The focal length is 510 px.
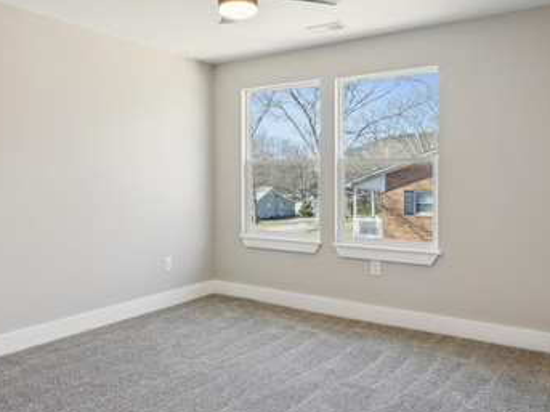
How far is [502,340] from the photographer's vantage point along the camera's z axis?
391cm

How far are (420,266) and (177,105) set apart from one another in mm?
2661

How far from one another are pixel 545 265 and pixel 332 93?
215 cm

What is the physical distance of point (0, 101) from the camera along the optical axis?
336 cm

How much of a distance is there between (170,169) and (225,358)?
2037mm

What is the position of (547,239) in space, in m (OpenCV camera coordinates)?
(1.89, 0.22, 3.73)

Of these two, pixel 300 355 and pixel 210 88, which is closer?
pixel 300 355

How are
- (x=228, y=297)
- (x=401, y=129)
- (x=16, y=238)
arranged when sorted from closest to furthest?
(x=16, y=238)
(x=401, y=129)
(x=228, y=297)

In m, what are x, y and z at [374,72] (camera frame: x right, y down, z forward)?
(0.84, -1.15, 4.36)

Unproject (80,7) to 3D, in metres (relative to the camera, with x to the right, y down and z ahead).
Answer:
(-1.38, -1.41, 3.40)

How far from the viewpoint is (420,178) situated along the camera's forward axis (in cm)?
427

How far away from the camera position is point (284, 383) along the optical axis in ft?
10.2

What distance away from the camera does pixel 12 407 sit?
2.68 metres

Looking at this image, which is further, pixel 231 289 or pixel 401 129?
pixel 231 289

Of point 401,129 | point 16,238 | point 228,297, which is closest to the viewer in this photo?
point 16,238

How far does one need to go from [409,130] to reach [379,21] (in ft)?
3.10

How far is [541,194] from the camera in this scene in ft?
12.2

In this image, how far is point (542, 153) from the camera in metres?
3.71

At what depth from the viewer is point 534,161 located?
3737 mm

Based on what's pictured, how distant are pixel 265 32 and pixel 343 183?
1.52m

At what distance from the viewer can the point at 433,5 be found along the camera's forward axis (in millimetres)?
3565

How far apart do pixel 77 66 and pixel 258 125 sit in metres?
1.94
